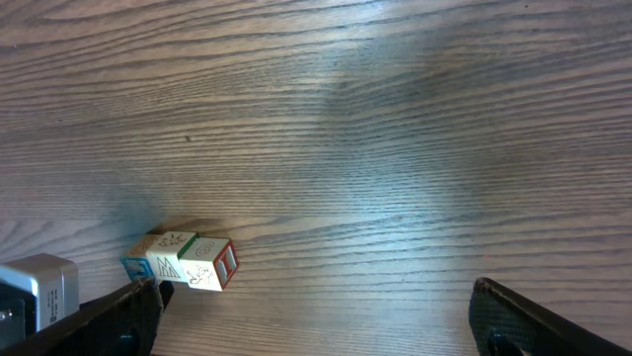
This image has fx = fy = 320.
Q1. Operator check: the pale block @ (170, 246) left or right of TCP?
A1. Left.

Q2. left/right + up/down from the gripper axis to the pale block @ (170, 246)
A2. Left by 4.5in, down by 3.3in.

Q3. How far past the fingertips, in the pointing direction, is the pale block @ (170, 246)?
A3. 5.3in.

